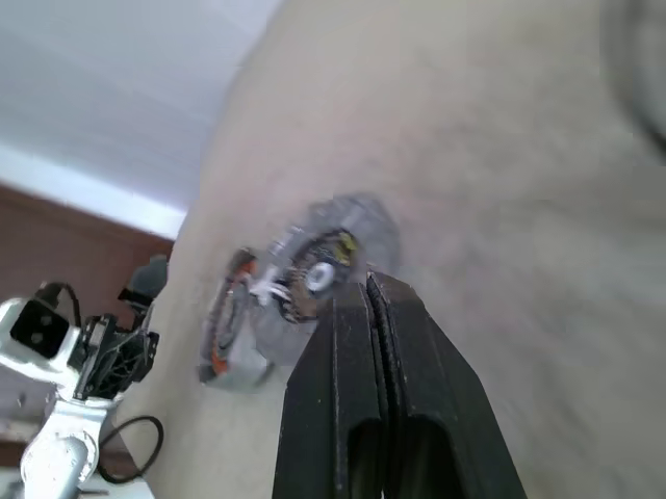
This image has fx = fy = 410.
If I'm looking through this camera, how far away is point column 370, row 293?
8.7 cm
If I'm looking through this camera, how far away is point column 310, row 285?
22.3 cm
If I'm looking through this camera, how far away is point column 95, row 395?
35.8 cm
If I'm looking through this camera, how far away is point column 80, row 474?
36.0 cm
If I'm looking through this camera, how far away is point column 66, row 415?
35.7 cm
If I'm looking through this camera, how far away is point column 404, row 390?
6.2 cm
